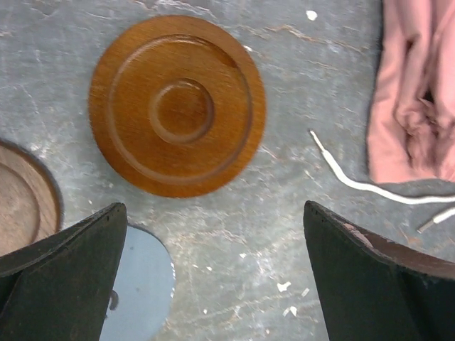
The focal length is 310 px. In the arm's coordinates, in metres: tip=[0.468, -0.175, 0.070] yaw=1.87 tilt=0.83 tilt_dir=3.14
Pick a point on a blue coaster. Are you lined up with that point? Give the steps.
Blue coaster: at (144, 283)
Spot straight below the gripper: (190, 193)
Error right in the image ≈ -0.029 m
Error up in the image ≈ -0.061 m
Image right, in the arm's axes = (cos(yaw), sin(yaw)) = (cos(1.87), sin(1.87)) = (-0.295, 0.956)
Image up, in the arm's axes = (-sin(yaw), cos(yaw)) = (-0.956, -0.295)
Move = error right × image right + error up × image up = -0.029 × (-0.295, 0.956) + (-0.061) × (-0.956, -0.295) = (0.067, -0.010) m
Goal = tip + move = (0.468, -0.175) + (0.067, -0.010) = (0.535, -0.185) m
Distance to move = √(0.067² + (-0.010)²) = 0.068 m
Lined up (within 0.02 m)? 0.068 ≥ 0.02, so no
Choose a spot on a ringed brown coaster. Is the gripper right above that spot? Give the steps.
Ringed brown coaster: at (178, 92)
Spot straight below the gripper: (190, 193)
Error right in the image ≈ -0.006 m
Error up in the image ≈ 0.062 m
Image right, in the arm's axes = (cos(yaw), sin(yaw)) = (cos(1.87), sin(1.87)) = (-0.295, 0.956)
Image up, in the arm's axes = (-sin(yaw), cos(yaw)) = (-0.956, -0.295)
Move = error right × image right + error up × image up = -0.006 × (-0.295, 0.956) + 0.062 × (-0.956, -0.295) = (-0.058, -0.024) m
Goal = tip + move = (0.468, -0.175) + (-0.058, -0.024) = (0.410, -0.199) m
Distance to move = √((-0.058)² + (-0.024)²) = 0.063 m
Lined up (within 0.02 m)? 0.063 ≥ 0.02, so no
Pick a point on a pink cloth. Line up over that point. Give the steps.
Pink cloth: at (443, 140)
Spot straight below the gripper: (190, 193)
Error right in the image ≈ 0.175 m
Error up in the image ≈ 0.032 m
Image right, in the arm's axes = (cos(yaw), sin(yaw)) = (cos(1.87), sin(1.87)) = (-0.295, 0.956)
Image up, in the arm's axes = (-sin(yaw), cos(yaw)) = (-0.956, -0.295)
Move = error right × image right + error up × image up = 0.175 × (-0.295, 0.956) + 0.032 × (-0.956, -0.295) = (-0.082, 0.158) m
Goal = tip + move = (0.468, -0.175) + (-0.082, 0.158) = (0.386, -0.017) m
Distance to move = √((-0.082)² + 0.158²) = 0.178 m
Lined up already (within 0.02 m)? 0.178 ≥ 0.02, so no
